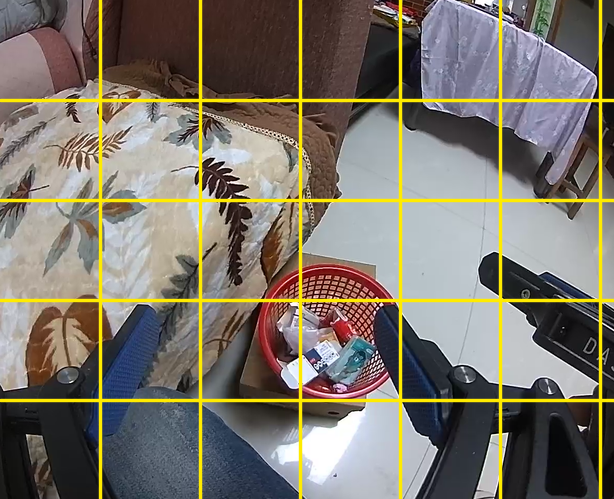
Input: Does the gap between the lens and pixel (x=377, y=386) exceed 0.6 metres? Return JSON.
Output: {"value": false}
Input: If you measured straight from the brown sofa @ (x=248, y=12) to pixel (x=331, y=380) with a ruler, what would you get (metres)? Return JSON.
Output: {"value_m": 0.712}
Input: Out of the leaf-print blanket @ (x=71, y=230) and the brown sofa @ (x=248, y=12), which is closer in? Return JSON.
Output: {"value": "leaf-print blanket"}
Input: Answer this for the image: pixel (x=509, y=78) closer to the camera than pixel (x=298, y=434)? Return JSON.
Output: {"value": false}
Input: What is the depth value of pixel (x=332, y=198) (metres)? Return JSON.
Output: {"value_m": 0.684}
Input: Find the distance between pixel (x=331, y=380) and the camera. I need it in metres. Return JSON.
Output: {"value_m": 0.483}
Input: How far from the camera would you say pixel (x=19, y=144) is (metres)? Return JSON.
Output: {"value_m": 0.432}
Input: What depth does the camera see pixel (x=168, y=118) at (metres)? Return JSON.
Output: {"value_m": 0.530}
